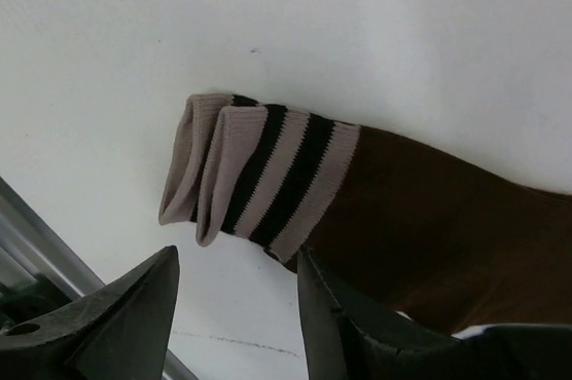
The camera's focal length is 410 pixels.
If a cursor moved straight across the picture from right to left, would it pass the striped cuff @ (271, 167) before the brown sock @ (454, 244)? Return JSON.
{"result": "no"}
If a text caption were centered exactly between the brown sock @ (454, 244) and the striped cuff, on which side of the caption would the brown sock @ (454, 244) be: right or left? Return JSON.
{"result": "right"}
